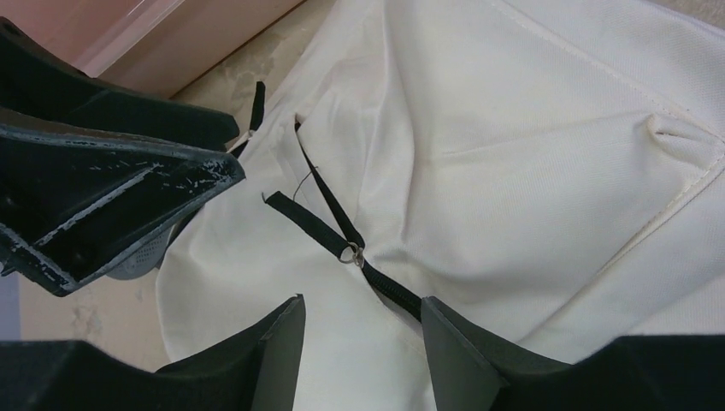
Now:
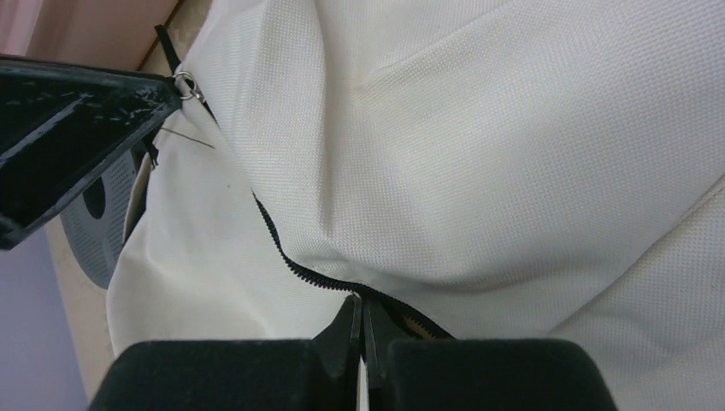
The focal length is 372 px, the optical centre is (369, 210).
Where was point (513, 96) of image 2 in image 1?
[520, 188]
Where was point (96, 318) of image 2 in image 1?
[61, 310]
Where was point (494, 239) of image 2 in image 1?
[500, 264]
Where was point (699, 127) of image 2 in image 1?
[607, 220]
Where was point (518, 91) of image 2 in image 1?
[523, 186]
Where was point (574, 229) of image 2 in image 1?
[543, 264]
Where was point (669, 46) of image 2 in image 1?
[596, 180]
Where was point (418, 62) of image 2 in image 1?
[466, 157]
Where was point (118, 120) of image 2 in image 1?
moved
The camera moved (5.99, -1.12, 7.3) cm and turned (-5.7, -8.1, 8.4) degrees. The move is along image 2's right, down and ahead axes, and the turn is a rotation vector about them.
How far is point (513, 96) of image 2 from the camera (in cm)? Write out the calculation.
Match in image 1: (520, 188)
Lens distortion: small
Corrected for the turn = (520, 188) rotated by (5.7, 8.1, -8.4) degrees = (580, 120)
Shift in x = 580 - 513 = 67 px
Pixels from centre = 580 - 369 = 211 px
Depth = (focal length * move right - pixels from centre * move ahead) / shift = (372 * 5.99 - 211 * 7.3) / 67 = (2228.28 - 1540.3) / 67 = 687.98 / 67 = 10.3 cm
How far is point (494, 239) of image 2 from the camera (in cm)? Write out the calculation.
Match in image 1: (500, 264)
Lens distortion: small
Corrected for the turn = (500, 264) rotated by (5.7, 8.1, -8.4) degrees = (566, 204)
Shift in x = 566 - 494 = 72 px
Pixels from centre = 566 - 369 = 197 px
Depth = (focal length * move right - pixels from centre * move ahead) / shift = (372 * 5.99 - 197 * 7.3) / 72 = (2228.28 - 1438.1) / 72 = 790.18 / 72 = 11.0 cm
